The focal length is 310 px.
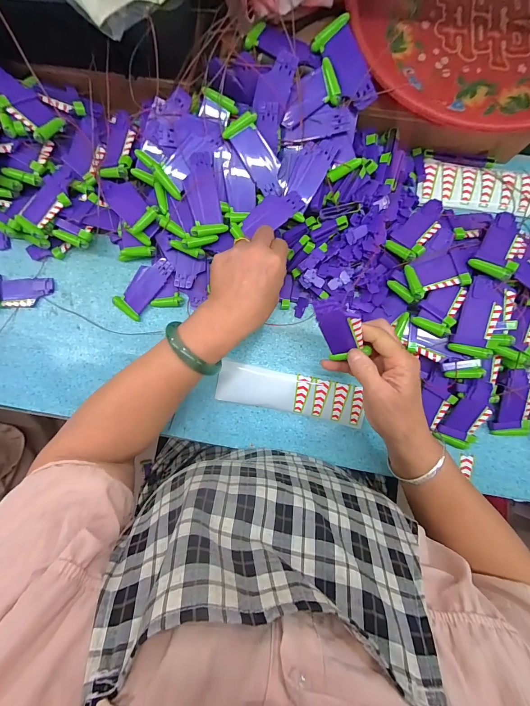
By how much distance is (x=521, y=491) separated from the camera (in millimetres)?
396

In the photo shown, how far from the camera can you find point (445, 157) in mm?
414

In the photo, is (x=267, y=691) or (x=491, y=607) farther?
(x=491, y=607)

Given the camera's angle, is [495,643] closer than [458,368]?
Yes

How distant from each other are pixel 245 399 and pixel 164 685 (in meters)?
0.281

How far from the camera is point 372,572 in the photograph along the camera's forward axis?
0.227m

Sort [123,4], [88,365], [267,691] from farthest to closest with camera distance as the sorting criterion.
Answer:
1. [88,365]
2. [123,4]
3. [267,691]

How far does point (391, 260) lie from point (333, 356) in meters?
0.153

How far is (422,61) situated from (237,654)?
0.563m

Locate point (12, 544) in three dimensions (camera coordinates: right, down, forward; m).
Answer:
(-0.181, 0.138, 0.226)

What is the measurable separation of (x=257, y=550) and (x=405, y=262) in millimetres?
343

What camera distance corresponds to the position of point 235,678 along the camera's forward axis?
160mm

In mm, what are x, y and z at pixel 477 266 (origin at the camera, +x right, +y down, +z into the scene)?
(237, -97, 352)

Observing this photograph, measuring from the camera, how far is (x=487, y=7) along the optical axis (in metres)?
0.355

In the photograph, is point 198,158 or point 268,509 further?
point 198,158

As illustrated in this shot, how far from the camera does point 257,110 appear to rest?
35.4cm

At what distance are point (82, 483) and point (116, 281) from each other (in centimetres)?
26.3

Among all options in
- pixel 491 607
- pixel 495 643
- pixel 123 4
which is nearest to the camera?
pixel 495 643

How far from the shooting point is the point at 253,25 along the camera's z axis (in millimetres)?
353

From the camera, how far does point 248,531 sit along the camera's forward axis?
23.4 cm

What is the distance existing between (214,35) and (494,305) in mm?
421

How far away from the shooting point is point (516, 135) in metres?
0.363

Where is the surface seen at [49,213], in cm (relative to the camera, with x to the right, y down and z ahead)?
(-26.4, -17.1, 38.5)
